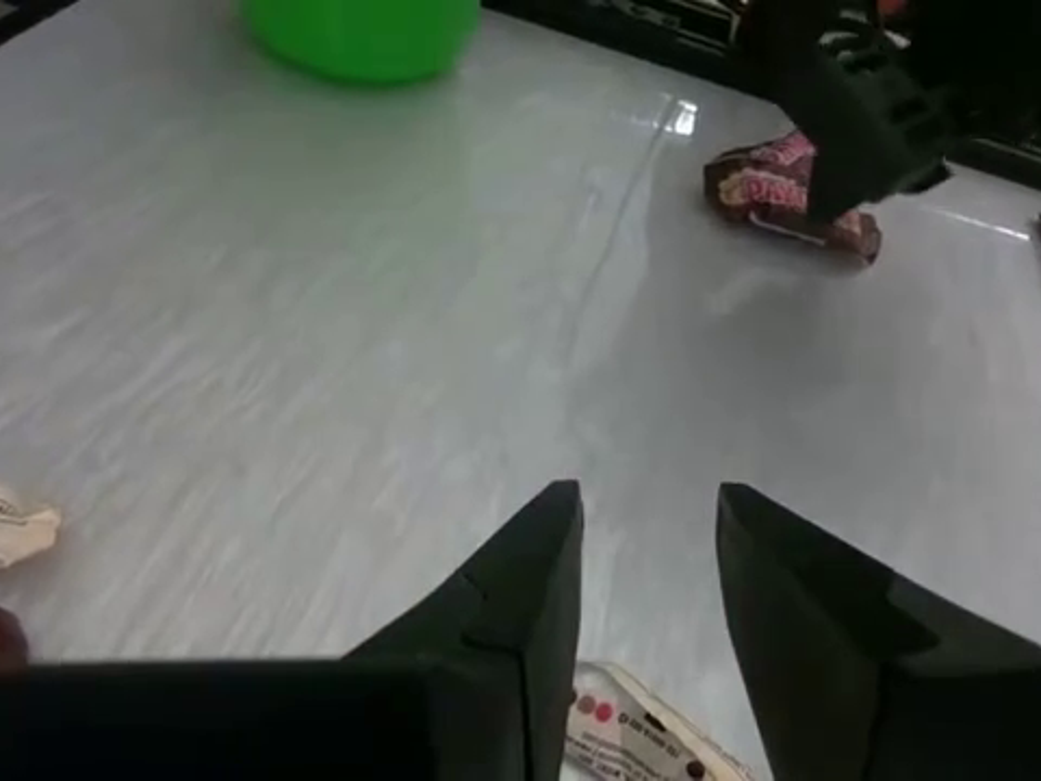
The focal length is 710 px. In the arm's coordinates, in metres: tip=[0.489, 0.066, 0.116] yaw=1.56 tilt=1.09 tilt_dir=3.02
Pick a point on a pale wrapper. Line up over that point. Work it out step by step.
Pale wrapper: at (636, 738)
Spot straight below the gripper: (540, 729)
Gap right in the image ≈ 0.023 m
Gap up in the image ≈ -0.005 m
Image right, in the arm's axes = (cos(yaw), sin(yaw)) = (cos(1.56), sin(1.56)) = (0.011, 1.000)
Image up, in the arm's axes = (-sin(yaw), cos(yaw)) = (-1.000, 0.011)
Move = gap right × image right + gap up × image up = 0.023 × (0.011, 1.000) + (-0.005) × (-1.000, 0.011) = (0.005, 0.023) m
Target = tip + move = (0.489, 0.066) + (0.005, 0.023) = (0.494, 0.089) m
Length of the move = √(0.005² + 0.023²) = 0.024 m
Lined up before the move (within 0.02 m)? 0.024 ≥ 0.02, so no
